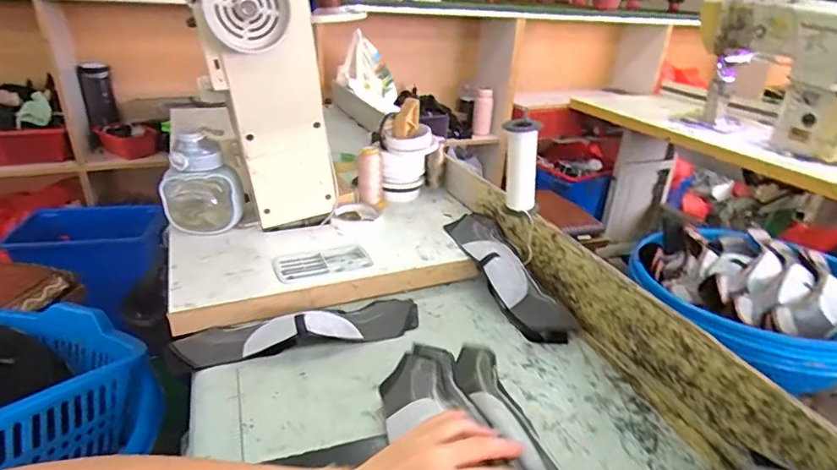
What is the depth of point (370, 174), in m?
0.939
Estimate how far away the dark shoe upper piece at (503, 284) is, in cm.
79.8
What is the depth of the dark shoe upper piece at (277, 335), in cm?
66.6
